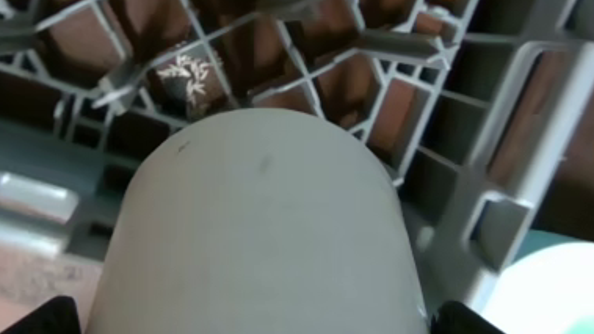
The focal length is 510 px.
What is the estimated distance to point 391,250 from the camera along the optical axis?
0.305 ft

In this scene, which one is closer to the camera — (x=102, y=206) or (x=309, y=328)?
(x=309, y=328)

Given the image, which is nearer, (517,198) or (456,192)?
(517,198)

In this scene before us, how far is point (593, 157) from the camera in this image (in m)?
0.32

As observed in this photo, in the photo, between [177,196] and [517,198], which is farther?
[517,198]

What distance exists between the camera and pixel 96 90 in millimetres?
238

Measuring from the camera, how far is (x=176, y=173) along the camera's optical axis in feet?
0.32

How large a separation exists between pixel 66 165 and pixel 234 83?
3.59 inches

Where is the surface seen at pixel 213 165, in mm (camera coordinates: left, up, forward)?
(16, 0, 95)

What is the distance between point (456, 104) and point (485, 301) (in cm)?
9.9

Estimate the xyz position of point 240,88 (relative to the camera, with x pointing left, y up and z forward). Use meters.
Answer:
(0.030, 0.041, 0.262)

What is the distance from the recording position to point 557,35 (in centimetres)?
21.0

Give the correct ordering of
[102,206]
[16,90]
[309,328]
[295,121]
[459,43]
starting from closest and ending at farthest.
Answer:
1. [309,328]
2. [295,121]
3. [102,206]
4. [16,90]
5. [459,43]

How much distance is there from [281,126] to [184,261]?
0.129 feet

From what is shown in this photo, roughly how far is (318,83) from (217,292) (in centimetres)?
20.7

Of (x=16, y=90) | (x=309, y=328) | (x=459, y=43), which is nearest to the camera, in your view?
(x=309, y=328)

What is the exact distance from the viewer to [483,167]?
0.23 metres

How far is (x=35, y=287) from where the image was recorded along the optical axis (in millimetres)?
272

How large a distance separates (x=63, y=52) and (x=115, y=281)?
0.19m

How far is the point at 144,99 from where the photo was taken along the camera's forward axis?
9.55 inches

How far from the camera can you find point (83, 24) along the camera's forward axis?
236 millimetres

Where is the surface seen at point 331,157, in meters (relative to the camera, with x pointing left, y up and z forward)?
(-0.007, 0.002, 0.103)

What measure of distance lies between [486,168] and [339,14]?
105 millimetres
